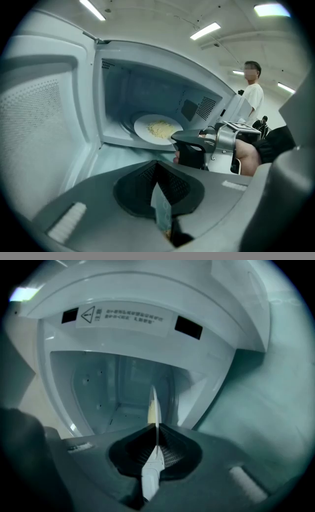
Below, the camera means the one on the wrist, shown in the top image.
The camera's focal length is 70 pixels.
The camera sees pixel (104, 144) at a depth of 20 centimeters.
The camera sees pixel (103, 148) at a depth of 19 centimeters.
